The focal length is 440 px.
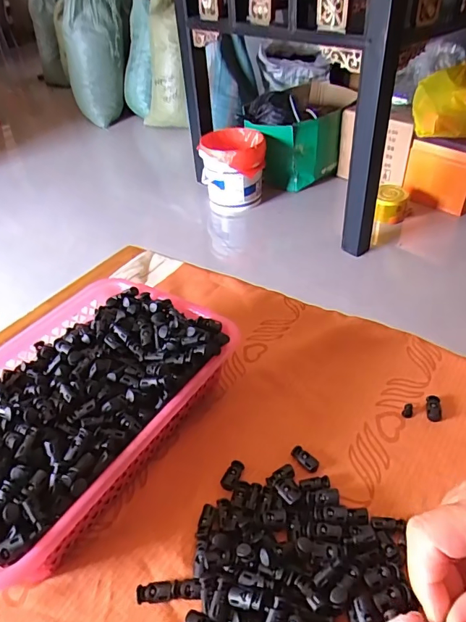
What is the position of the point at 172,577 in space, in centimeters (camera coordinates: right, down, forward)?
(-4.8, 21.2, 35.3)

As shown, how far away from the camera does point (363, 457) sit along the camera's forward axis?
1.396ft

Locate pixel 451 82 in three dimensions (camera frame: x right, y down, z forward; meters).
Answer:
(0.806, -0.844, 1.635)

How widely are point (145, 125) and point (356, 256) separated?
5.538 ft

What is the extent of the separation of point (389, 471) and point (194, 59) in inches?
62.40

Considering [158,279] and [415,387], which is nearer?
[415,387]

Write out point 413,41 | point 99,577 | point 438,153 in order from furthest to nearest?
point 438,153, point 413,41, point 99,577

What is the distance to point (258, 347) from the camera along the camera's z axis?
1.820ft

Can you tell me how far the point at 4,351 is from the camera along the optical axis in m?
0.473

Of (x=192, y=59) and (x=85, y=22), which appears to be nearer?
(x=192, y=59)

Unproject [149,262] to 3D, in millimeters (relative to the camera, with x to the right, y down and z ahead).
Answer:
(-135, -78, 714)

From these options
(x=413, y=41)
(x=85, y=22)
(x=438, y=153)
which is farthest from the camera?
(x=85, y=22)

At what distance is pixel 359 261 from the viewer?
165.8 centimetres

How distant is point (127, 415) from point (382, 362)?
299mm

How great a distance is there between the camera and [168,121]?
2488 mm

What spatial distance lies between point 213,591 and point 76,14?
9.063 feet

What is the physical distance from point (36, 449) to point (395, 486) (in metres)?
0.311

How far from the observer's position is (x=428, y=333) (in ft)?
6.220

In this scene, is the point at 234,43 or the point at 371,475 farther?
the point at 234,43

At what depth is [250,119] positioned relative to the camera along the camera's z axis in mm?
1788

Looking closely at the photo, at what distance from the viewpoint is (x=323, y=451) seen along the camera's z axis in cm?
43.4

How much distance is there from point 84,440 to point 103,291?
233 mm

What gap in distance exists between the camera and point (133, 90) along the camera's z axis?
2576mm
